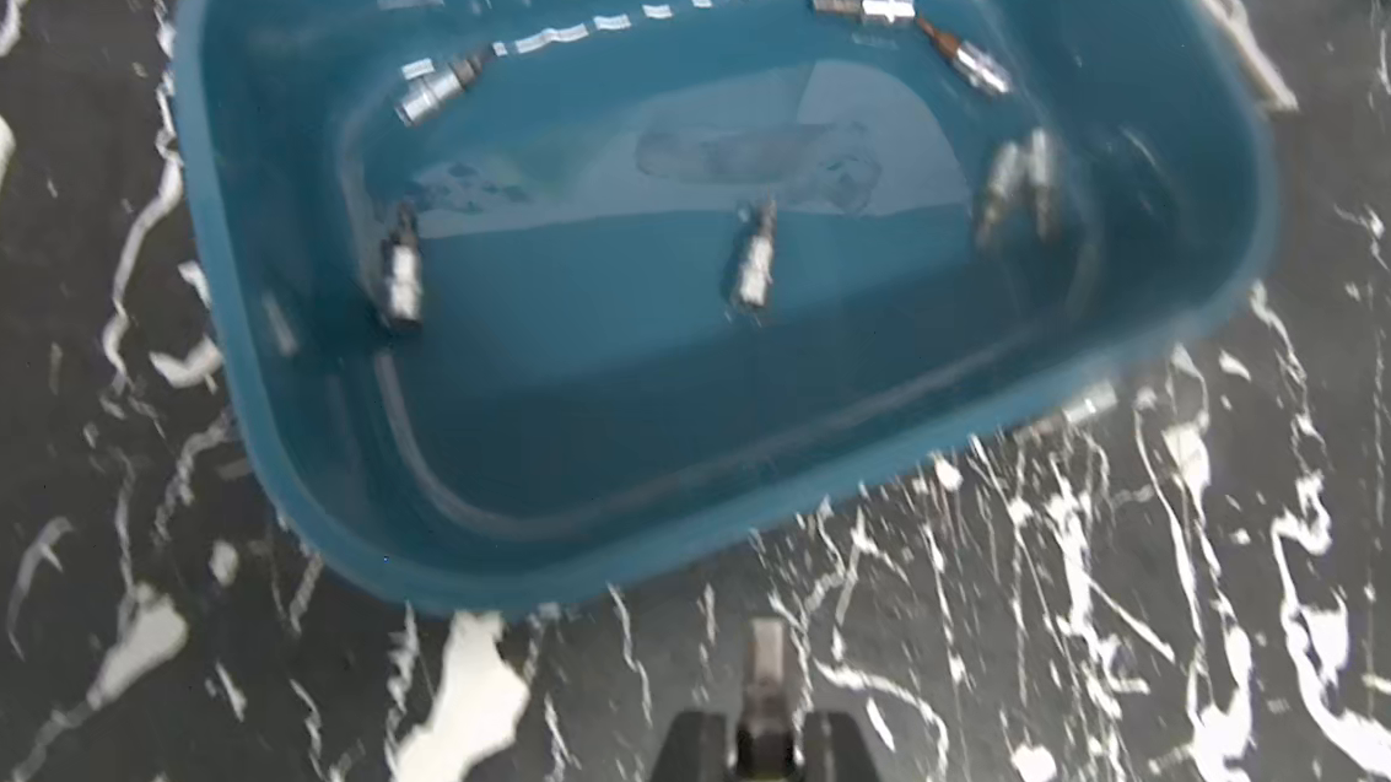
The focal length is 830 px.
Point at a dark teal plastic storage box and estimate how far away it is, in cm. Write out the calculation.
Location: (506, 458)
Opposite edges: (209, 285), (1224, 53)
Size in the image = √((1224 - 209)² + (285 - 53)²) = 1041 px
Physical size ≈ 24.6 cm
Distance from the camera = focal length × physical size / size in the image = 830 × 24.6 / 1041 = 19.6 cm
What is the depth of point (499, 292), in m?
0.23
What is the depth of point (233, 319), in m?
0.15
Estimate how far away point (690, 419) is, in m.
0.23
